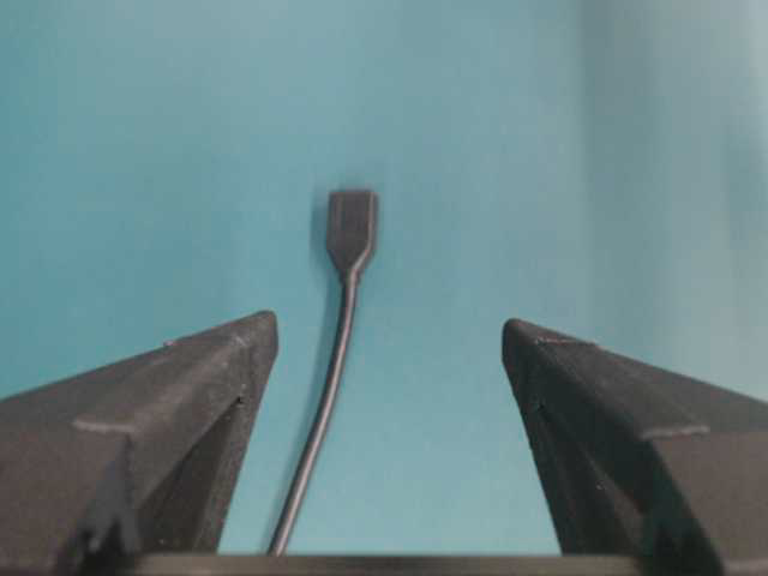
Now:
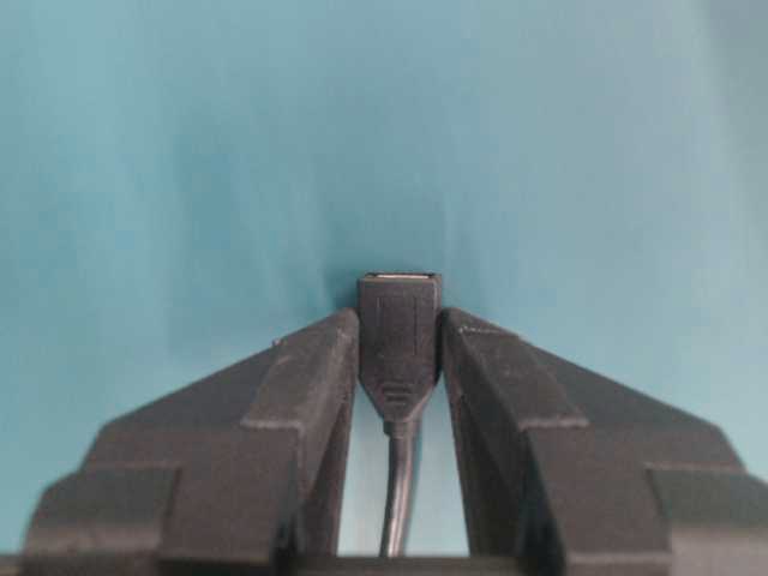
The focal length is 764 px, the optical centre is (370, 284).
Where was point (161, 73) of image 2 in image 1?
[297, 86]
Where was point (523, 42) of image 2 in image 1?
[497, 121]
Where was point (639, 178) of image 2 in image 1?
[544, 205]
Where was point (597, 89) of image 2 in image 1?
[530, 154]
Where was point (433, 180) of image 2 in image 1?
[433, 179]
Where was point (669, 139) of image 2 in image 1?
[563, 189]
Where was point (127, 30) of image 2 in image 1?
[285, 60]
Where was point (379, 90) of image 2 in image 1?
[415, 126]
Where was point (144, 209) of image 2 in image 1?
[263, 155]
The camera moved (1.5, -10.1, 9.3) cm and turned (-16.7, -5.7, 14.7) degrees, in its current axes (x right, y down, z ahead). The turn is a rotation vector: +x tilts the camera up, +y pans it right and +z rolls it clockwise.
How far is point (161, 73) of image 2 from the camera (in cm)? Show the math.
Same point in image 1: (297, 86)
Lens distortion: small
With the camera's turn undone = (297, 86) rotated by (16.7, 5.7, -14.7) degrees = (284, -154)
Parallax in y = -154 - 73 = -227 px
Pixels from centre = -154 - 284 = -438 px
Depth = (focal length * move down - pixels from centre * move ahead) / parallax = (764 * (-10.1) - (-438) * 9.3) / (-227) = (-7716.4 - (-4073.4)) / (-227) = -3643 / (-227) = 16.0 cm
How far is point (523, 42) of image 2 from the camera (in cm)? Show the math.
Same point in image 1: (497, 121)
Lens distortion: small
With the camera's turn undone = (497, 121) rotated by (16.7, 5.7, -14.7) degrees = (513, -182)
Parallax in y = -182 - 42 = -224 px
Pixels from centre = -182 - 284 = -466 px
Depth = (focal length * move down - pixels from centre * move ahead) / parallax = (764 * (-10.1) - (-466) * 9.3) / (-224) = (-7716.4 - (-4333.8)) / (-224) = -3382.6 / (-224) = 15.1 cm
